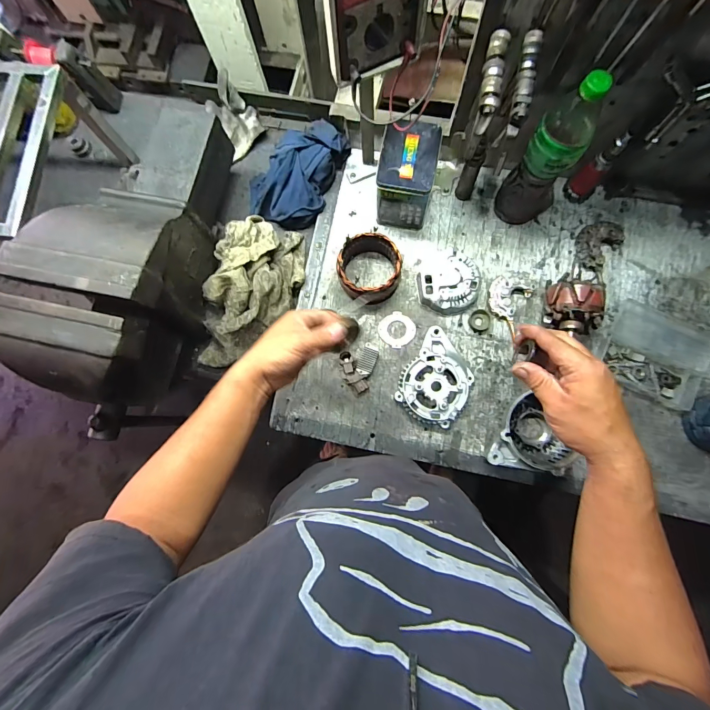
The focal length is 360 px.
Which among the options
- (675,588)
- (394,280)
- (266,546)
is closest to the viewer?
(266,546)

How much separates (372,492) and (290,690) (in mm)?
203

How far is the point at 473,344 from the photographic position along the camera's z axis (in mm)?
671

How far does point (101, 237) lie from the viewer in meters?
0.50

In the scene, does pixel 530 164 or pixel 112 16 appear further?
pixel 112 16

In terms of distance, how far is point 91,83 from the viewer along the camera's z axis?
0.75 m

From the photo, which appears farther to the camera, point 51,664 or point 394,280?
point 394,280

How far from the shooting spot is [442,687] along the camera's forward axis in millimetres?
206

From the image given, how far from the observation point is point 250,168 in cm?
79.5

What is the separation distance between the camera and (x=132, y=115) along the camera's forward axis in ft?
2.82

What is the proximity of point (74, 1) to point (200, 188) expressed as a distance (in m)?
1.06

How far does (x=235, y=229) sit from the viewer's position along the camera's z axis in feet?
2.18

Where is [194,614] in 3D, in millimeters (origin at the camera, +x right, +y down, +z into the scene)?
(-97, 157, 220)

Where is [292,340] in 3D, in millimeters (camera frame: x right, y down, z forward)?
(-79, -18, 455)

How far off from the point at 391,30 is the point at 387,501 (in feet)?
1.84

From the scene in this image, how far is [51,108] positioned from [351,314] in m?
0.60

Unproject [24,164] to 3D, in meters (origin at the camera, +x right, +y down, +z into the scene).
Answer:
(-0.524, -0.302, 0.577)

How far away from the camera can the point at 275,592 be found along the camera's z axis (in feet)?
0.78

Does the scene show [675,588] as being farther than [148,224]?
No

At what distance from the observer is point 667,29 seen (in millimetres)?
427

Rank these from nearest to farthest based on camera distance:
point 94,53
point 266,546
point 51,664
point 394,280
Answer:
point 51,664, point 266,546, point 394,280, point 94,53

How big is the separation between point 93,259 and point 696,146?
3.053 ft

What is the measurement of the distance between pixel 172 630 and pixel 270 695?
0.226 ft
